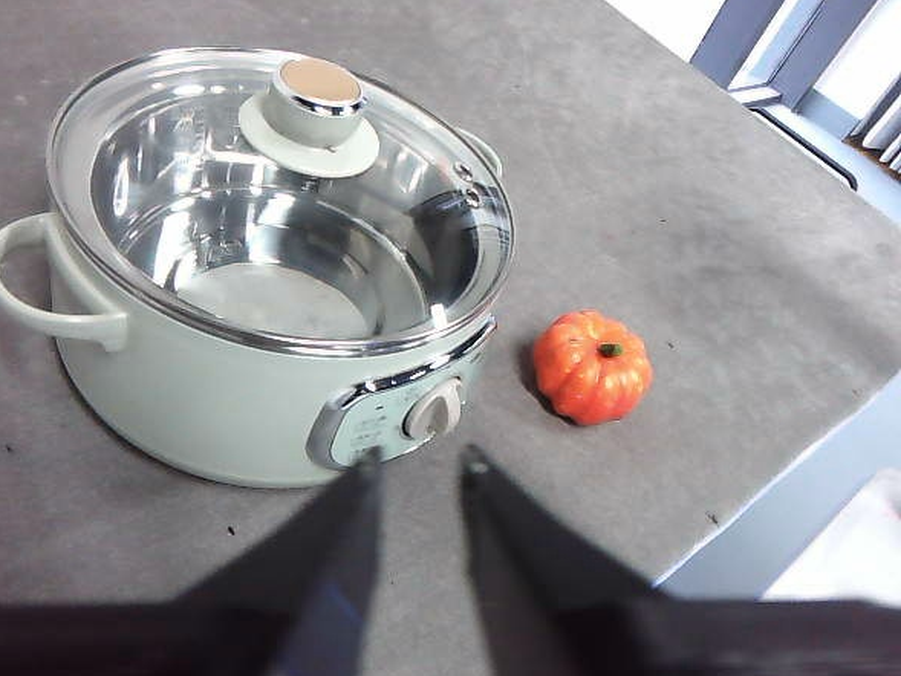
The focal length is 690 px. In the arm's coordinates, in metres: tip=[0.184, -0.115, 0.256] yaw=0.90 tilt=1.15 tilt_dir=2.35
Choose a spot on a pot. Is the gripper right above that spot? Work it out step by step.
Pot: at (184, 390)
Going straight down, the gripper lands at: (389, 535)
Gap right in the picture: about -0.069 m
Gap up in the picture: about 0.129 m
Picture right, in the arm's axes = (cos(yaw), sin(yaw)) = (cos(0.90), sin(0.90)) = (0.622, 0.783)
Picture up, in the arm's axes = (-sin(yaw), cos(yaw)) = (-0.783, 0.622)
Move = gap right * picture right + gap up * picture up = -0.069 * (0.622, 0.783) + 0.129 * (-0.783, 0.622) = (-0.144, 0.026) m
Goal = tip + move = (0.184, -0.115) + (-0.144, 0.026) = (0.040, -0.089) m
Length of the move = sqrt((-0.144)^2 + 0.026^2) = 0.146 m
Lined up (within 0.02 m)? 0.146 >= 0.02, so no
